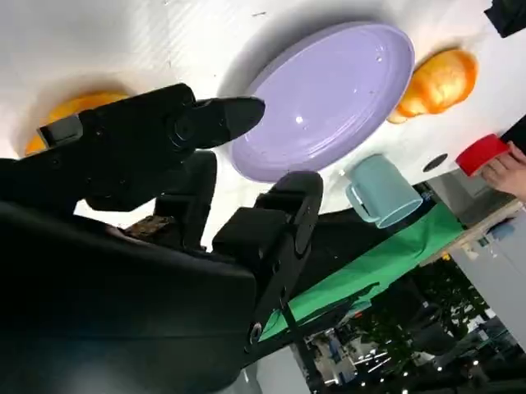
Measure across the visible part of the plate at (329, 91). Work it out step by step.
Real size ≈ 18.3 cm
Opposite edges: (233, 166), (404, 34)
Apparent size = sqrt((404 - 233)^2 + (166 - 34)^2) = 216 px
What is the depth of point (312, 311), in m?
0.95
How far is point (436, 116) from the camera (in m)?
0.48
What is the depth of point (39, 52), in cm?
17.8
